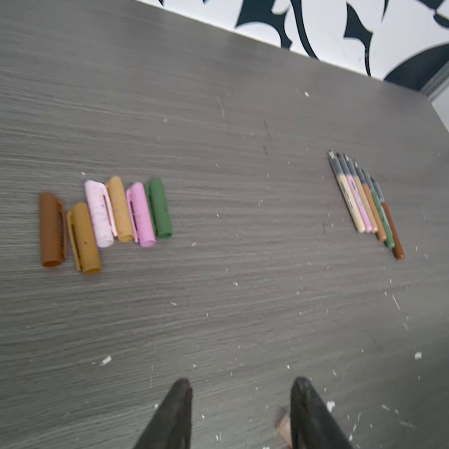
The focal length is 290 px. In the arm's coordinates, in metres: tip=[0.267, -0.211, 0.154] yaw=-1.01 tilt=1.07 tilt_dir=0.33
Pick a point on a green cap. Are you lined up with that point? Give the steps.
Green cap: pixel (156, 195)
Spot straight below the gripper: (160, 413)
Offset right in the image: about -0.029 m
Offset up in the image: about 0.165 m
Image right, in the arm's axes = (cos(yaw), sin(yaw)) = (cos(-1.01), sin(-1.01)) = (0.532, -0.847)
Image up, in the arm's axes = (-sin(yaw), cos(yaw)) = (0.847, 0.532)
Move = offset right * image right + offset up * image up = -0.029 * (0.532, -0.847) + 0.165 * (0.847, 0.532) = (0.124, 0.112) m
Target = tip + move = (0.267, -0.211) + (0.124, 0.112) = (0.391, -0.099) m
Length of the move = sqrt(0.124^2 + 0.112^2) = 0.167 m
Lined up (within 0.02 m)? 0.167 >= 0.02, so no
